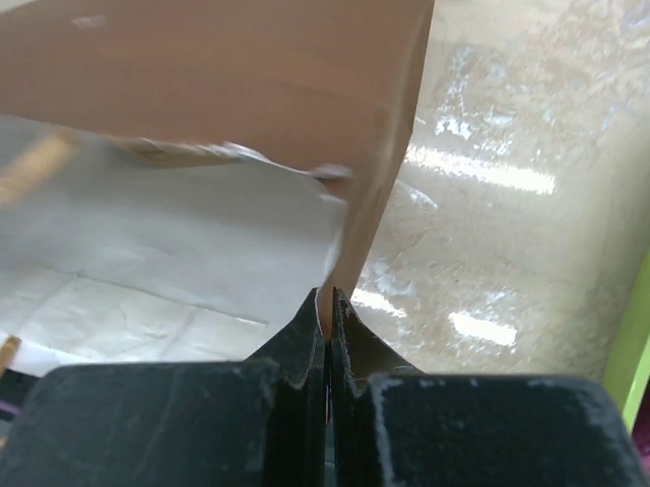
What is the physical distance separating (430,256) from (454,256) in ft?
0.069

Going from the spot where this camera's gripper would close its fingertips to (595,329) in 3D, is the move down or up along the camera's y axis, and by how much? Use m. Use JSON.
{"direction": "down", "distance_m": 0.050}

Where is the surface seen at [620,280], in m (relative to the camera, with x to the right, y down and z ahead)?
(0.242, 0.026, 0.332)

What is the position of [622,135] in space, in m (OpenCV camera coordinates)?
(0.235, -0.093, 0.321)

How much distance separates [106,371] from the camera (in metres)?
0.034

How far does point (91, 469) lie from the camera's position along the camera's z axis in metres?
0.029

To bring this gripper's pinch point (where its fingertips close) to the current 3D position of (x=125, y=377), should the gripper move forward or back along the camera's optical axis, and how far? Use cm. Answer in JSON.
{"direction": "back", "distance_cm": 11.6}

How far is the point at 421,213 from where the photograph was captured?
0.352 m

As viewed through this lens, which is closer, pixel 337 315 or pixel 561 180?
pixel 337 315

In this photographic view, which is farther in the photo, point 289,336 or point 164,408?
point 289,336

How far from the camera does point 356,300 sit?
0.367 m

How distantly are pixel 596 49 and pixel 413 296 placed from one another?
0.824 ft

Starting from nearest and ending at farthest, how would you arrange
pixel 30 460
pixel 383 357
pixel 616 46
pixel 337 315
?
pixel 30 460, pixel 383 357, pixel 337 315, pixel 616 46

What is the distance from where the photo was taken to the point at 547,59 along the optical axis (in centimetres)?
32.4

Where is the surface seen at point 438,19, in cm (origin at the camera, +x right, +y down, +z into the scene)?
(8.9, -19.4, 33.4)

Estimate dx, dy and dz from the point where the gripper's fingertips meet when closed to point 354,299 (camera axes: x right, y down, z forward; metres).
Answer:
(0.021, 0.028, 0.218)

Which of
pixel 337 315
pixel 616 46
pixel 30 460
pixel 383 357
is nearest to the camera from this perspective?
pixel 30 460

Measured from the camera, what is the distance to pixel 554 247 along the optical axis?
33.8 cm

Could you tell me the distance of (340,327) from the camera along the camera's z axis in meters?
0.102

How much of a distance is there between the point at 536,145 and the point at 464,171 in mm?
62

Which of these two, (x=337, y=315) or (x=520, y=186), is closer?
(x=337, y=315)

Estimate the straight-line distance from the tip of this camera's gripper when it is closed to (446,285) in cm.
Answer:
23.0

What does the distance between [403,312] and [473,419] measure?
339mm

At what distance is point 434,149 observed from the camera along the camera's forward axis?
0.345 metres

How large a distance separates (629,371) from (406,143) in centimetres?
23.7

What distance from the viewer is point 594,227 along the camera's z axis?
33.2cm

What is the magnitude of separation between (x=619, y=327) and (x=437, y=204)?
184 mm
